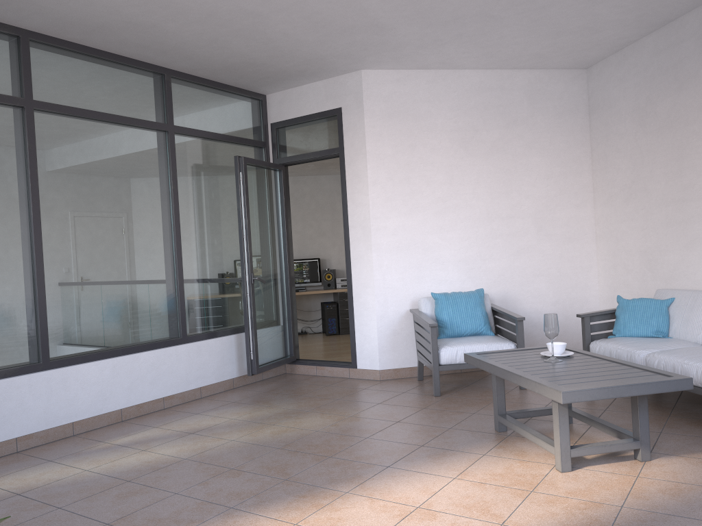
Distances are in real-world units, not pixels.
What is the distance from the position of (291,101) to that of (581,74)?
291 centimetres

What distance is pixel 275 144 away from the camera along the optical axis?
6.26m

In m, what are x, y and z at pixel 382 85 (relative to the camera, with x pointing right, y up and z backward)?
(0.29, 1.66, -5.68)

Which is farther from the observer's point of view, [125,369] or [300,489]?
[125,369]

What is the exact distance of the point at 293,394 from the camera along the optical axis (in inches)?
208

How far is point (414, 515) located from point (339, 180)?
8.22 metres

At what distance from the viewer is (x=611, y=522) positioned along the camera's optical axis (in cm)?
254

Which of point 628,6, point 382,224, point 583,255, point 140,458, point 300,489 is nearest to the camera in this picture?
point 300,489

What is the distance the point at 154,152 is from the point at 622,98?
419 centimetres

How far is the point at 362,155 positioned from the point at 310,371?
2215 mm

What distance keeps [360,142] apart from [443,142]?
0.80 metres

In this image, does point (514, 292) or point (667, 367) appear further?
point (514, 292)

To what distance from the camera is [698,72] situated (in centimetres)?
462

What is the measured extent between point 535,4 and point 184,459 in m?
3.90

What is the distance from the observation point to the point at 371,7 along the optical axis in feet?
13.9

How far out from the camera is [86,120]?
4641 millimetres

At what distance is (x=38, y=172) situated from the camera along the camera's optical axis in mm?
4314

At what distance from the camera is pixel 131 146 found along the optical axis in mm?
4960

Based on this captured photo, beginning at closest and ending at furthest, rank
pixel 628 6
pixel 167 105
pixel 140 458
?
pixel 140 458
pixel 628 6
pixel 167 105

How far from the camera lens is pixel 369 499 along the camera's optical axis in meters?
2.92

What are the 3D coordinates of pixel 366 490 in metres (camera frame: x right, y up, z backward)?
(0.08, -1.14, -3.04)

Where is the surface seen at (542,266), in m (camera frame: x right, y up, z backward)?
(1.88, -0.04, -5.97)

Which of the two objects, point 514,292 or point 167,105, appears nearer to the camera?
point 167,105
